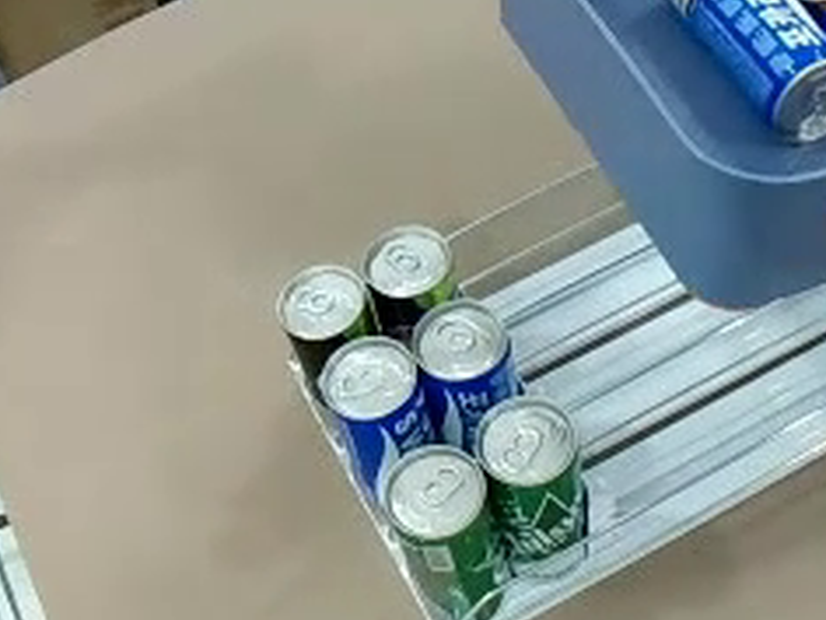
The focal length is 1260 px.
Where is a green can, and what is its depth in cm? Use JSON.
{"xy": [439, 495], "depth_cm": 62.8}
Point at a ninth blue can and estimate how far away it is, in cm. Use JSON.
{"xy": [750, 22], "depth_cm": 59.2}
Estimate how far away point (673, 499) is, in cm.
76.6
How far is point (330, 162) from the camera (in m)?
0.935
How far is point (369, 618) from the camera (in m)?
0.751
